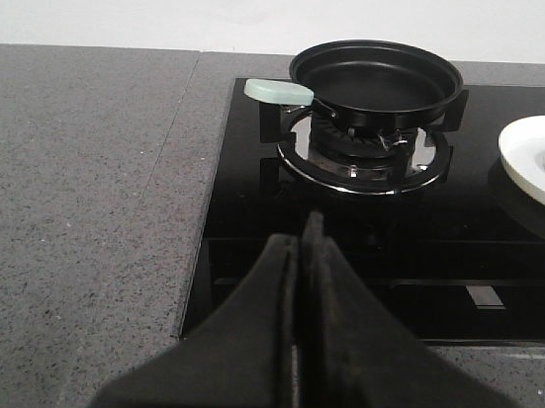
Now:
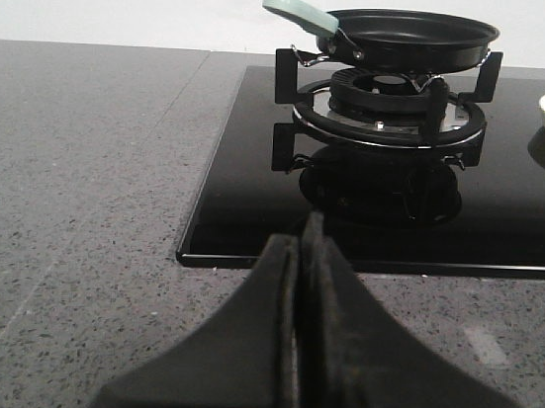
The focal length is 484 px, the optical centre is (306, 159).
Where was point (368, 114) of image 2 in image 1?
[344, 156]
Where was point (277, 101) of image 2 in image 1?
[262, 141]
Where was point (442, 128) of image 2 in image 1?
[408, 171]
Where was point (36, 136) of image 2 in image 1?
[48, 188]
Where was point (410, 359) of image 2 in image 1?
on the gripper
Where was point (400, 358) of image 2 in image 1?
on the gripper
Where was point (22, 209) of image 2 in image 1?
[49, 284]
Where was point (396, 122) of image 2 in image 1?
[368, 165]
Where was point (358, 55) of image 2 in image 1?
[333, 115]
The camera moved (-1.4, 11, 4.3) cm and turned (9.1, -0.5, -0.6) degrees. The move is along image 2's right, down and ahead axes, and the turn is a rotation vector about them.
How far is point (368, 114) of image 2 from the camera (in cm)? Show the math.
In image 1: (344, 156)
Lens distortion: small
Corrected for the turn = (344, 156) rotated by (-9.1, 0.5, 0.6) degrees = (348, 234)
Parallax in y = 234 - 114 = 120 px
Pixels from centre = 234 - 159 = 75 px
Depth = (focal length * move down - pixels from centre * move ahead) / parallax = (484 * 11 - 75 * 4.3) / 120 = (5324 - 322.5) / 120 = 5001.5 / 120 = 41.7 cm
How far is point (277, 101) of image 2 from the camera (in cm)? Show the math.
In image 1: (262, 141)
Lens distortion: small
Corrected for the turn = (262, 141) rotated by (-9.1, 0.5, 0.6) degrees = (266, 218)
Parallax in y = 218 - 101 = 117 px
Pixels from centre = 218 - 159 = 59 px
Depth = (focal length * move down - pixels from centre * move ahead) / parallax = (484 * 11 - 59 * 4.3) / 117 = (5324 - 253.7) / 117 = 5070.3 / 117 = 43.3 cm
